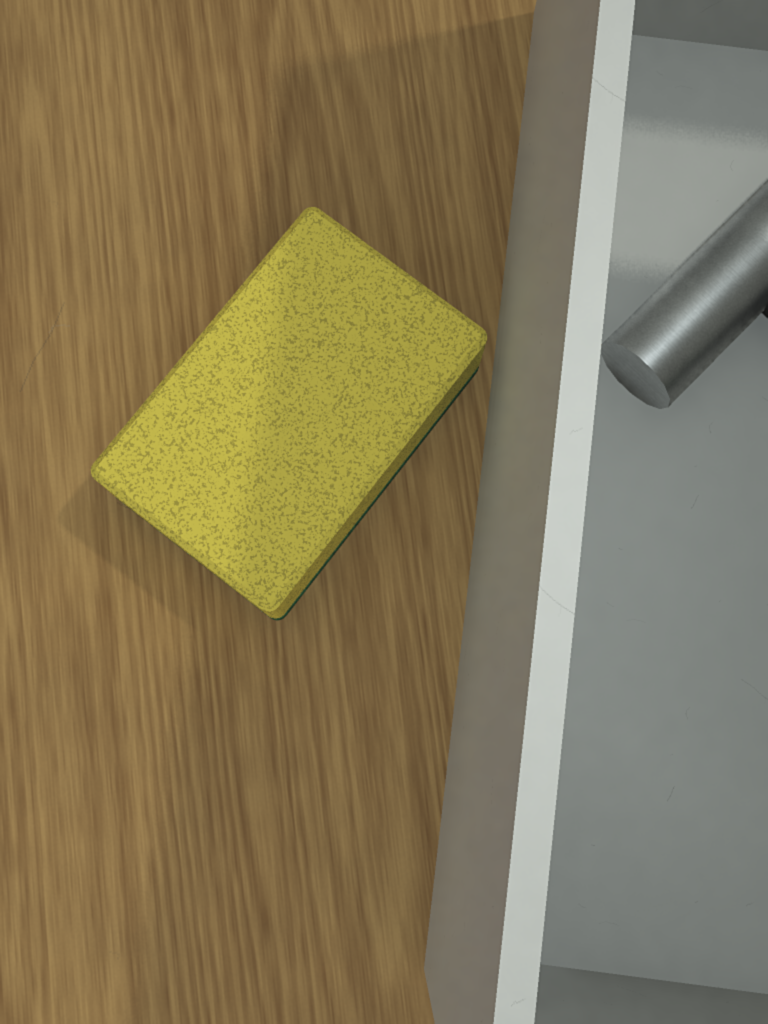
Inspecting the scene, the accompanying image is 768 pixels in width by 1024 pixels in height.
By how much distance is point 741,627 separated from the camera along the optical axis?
1.145ft

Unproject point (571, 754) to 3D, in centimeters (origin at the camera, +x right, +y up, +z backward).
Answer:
(5.4, -7.0, -34.2)

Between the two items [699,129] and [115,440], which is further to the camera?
[699,129]

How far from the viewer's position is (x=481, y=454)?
1.183 feet

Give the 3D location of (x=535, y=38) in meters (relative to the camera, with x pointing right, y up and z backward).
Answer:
(0.046, 0.145, -0.362)

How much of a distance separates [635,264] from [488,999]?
9.82 inches

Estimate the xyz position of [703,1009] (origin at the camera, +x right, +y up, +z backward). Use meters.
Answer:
(0.081, -0.126, -0.299)

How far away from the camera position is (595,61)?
0.20 m

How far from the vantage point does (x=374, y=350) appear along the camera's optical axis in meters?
0.33

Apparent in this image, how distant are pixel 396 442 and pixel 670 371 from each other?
0.267 ft

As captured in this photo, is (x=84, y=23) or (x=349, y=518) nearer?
(x=349, y=518)

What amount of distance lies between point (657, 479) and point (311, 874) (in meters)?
0.15

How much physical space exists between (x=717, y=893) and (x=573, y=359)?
0.683ft

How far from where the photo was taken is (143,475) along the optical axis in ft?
1.07

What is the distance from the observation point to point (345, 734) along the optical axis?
346 millimetres

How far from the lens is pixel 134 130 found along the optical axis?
0.38 m

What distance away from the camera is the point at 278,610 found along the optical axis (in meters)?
0.33

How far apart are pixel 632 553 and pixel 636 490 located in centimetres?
1.9

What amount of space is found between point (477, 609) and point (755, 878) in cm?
11.9

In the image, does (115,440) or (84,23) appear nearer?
(115,440)

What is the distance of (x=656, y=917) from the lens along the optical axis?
334 millimetres
